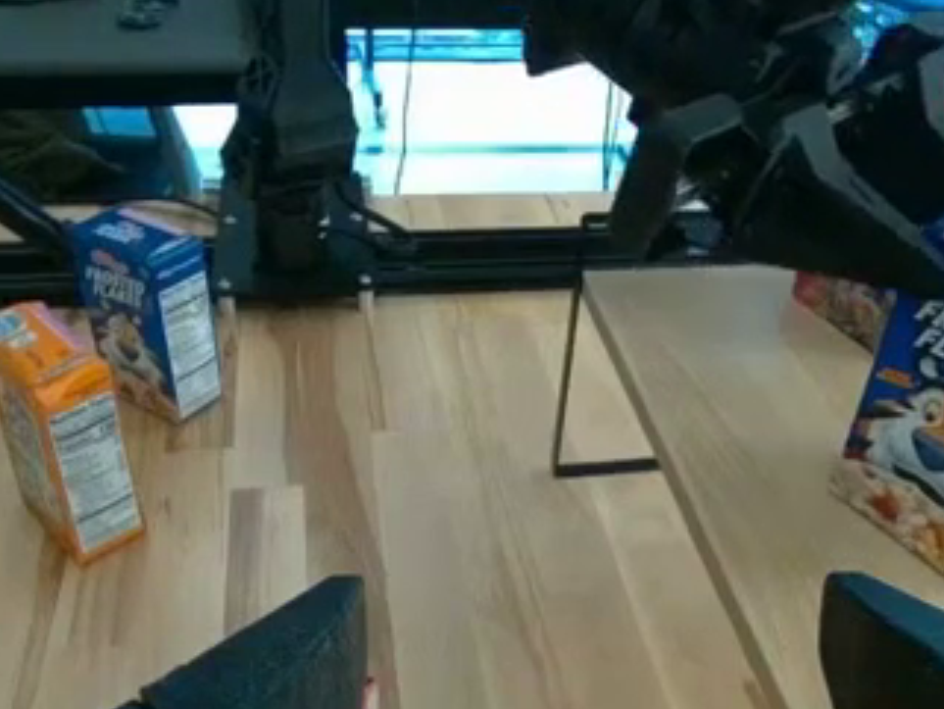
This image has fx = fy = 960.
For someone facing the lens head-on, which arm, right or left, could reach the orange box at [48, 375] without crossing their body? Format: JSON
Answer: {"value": "right"}
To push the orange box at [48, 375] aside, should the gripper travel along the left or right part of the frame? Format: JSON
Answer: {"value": "left"}
